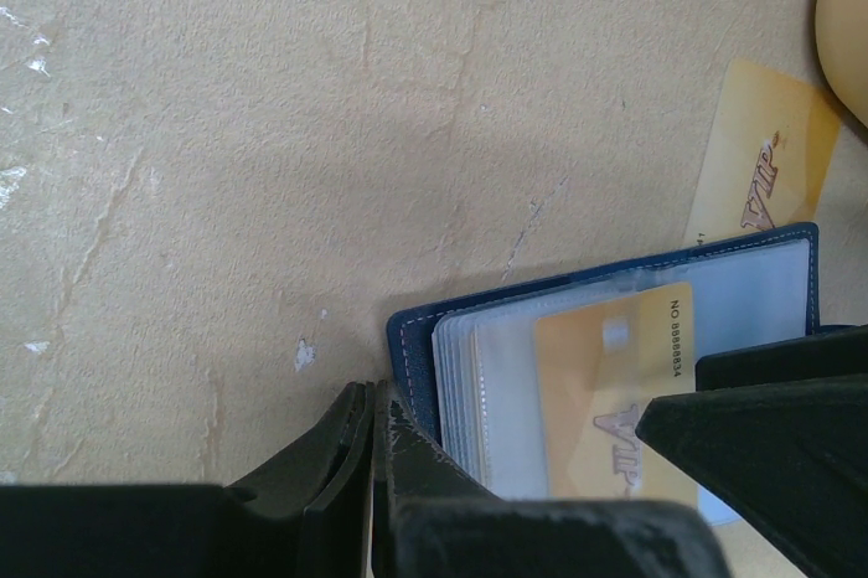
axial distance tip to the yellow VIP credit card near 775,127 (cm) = 8.1
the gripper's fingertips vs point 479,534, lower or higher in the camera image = higher
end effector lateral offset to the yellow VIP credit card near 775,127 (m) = right: 0.133
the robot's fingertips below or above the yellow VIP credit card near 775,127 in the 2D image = below
